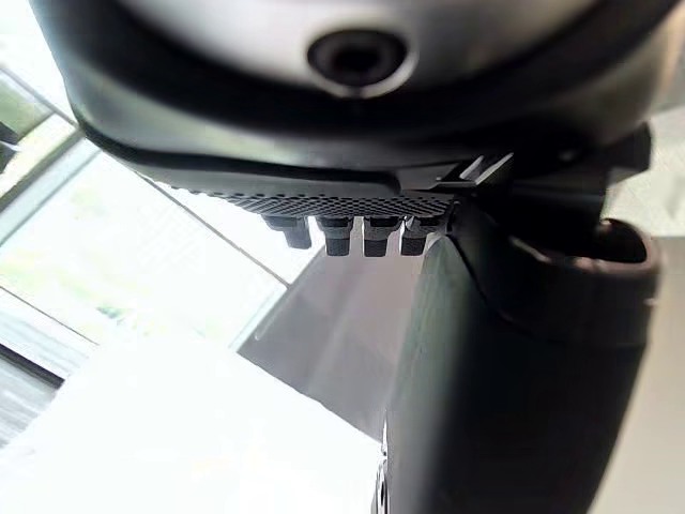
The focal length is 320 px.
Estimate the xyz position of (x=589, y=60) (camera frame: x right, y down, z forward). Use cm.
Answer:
(2.8, -2.6, 3.8)

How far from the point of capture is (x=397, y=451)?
70 millimetres

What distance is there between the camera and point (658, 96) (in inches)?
1.66

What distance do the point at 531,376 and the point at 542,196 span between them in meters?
0.026

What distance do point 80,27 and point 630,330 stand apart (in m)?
0.078

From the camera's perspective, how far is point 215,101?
0.144 feet

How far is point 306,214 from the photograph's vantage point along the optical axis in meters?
0.101

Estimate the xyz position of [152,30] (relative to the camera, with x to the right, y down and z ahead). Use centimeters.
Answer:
(-2.5, -2.9, 3.8)

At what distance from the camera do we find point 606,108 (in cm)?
4.2

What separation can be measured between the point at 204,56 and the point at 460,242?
0.046m

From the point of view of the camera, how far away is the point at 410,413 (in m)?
0.065

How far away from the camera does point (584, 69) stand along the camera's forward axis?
39mm

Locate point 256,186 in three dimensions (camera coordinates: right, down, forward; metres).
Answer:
(-0.021, -0.018, 0.067)

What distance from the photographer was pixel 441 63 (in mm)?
40

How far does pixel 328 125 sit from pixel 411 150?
1.3cm

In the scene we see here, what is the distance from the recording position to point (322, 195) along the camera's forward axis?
71mm

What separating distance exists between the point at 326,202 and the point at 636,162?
2.29 inches
